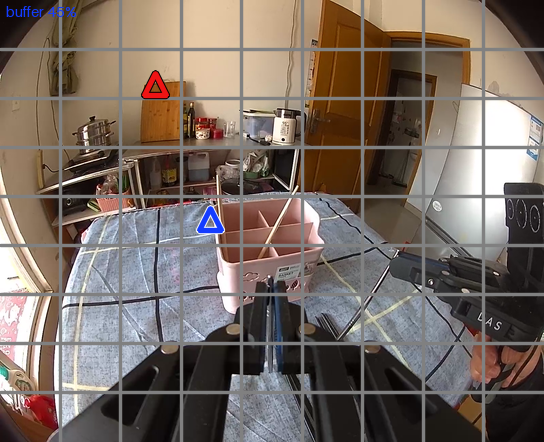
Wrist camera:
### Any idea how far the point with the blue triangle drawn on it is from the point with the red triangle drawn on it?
approximately 128.4 centimetres

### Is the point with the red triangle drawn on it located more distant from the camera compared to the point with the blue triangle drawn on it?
yes

